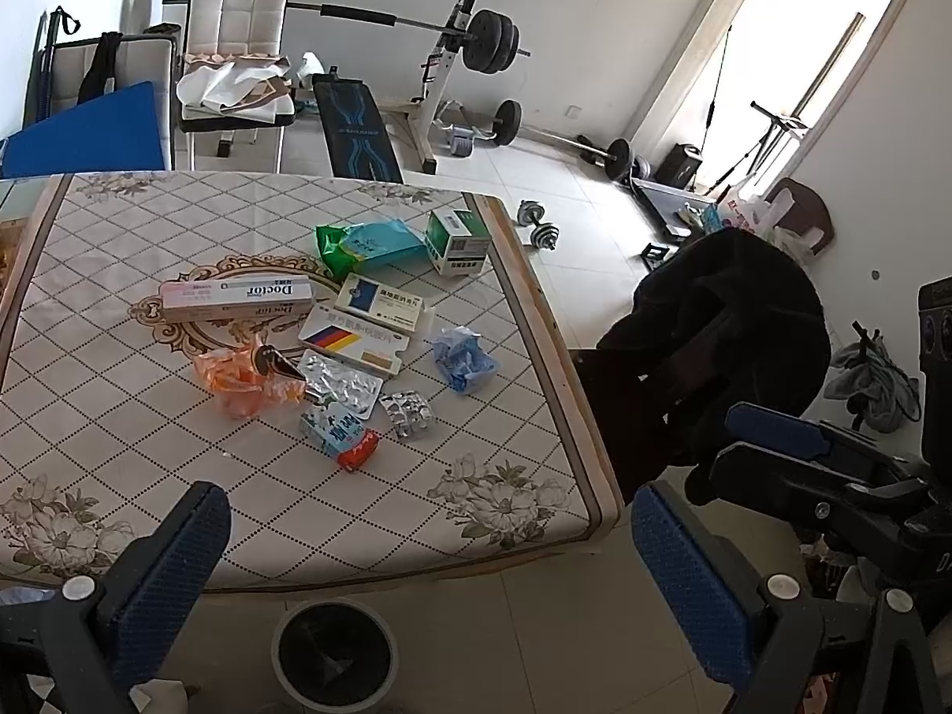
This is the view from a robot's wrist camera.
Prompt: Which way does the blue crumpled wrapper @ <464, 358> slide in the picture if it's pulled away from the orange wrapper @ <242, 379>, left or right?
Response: right

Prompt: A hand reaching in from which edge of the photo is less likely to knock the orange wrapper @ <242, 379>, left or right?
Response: right

